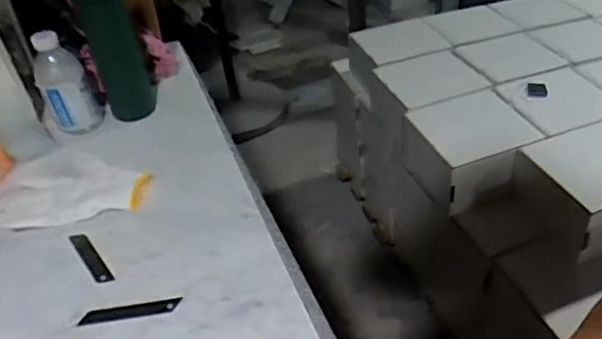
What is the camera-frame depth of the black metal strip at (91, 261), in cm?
63.5
